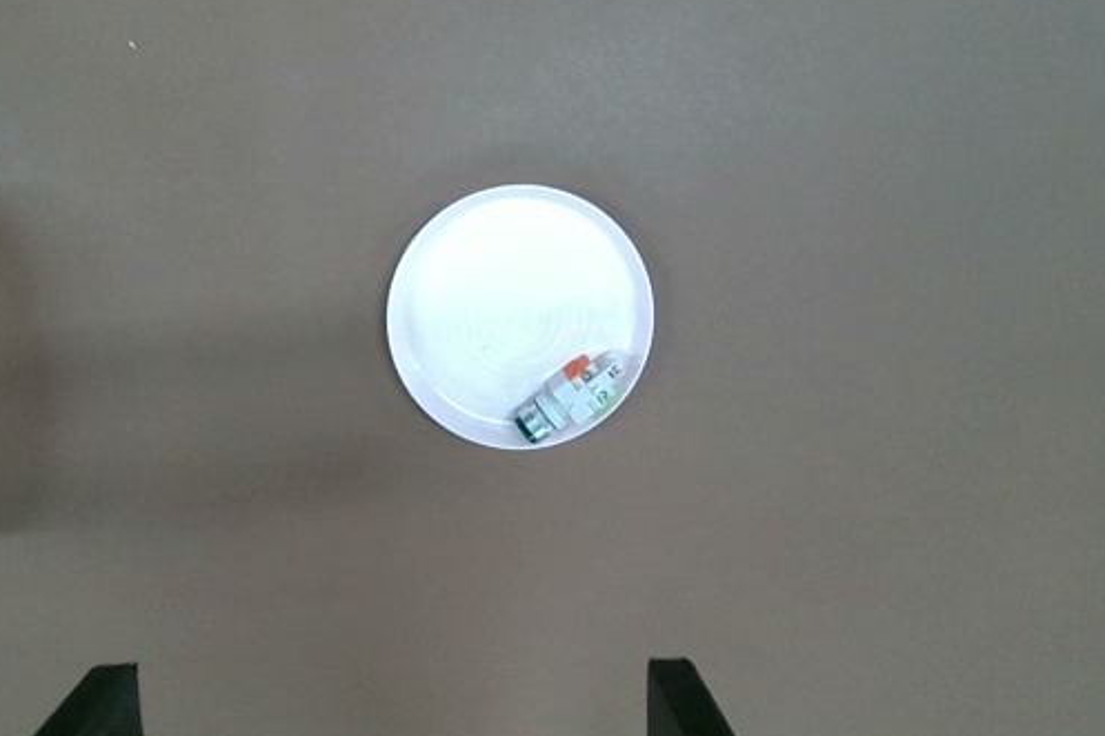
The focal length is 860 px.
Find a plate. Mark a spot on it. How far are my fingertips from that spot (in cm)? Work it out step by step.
Where the fingertips would meet: at (395, 677), depth ≈ 16.4 cm
Plate: at (519, 281), depth ≈ 60.6 cm
Forward = object depth - fingertip depth = 60.6 - 16.4 = 44.2 cm
Right of the fingertips ≈ 5.8 cm
Down from the fingertips ≈ -11.8 cm
Straight-line distance = √(forward² + right² + down²) = √(44.2² + 5.8² + (-11.8)²) = 46.1 cm
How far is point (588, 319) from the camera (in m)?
0.610
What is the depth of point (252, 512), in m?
0.642
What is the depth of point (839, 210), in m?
0.596
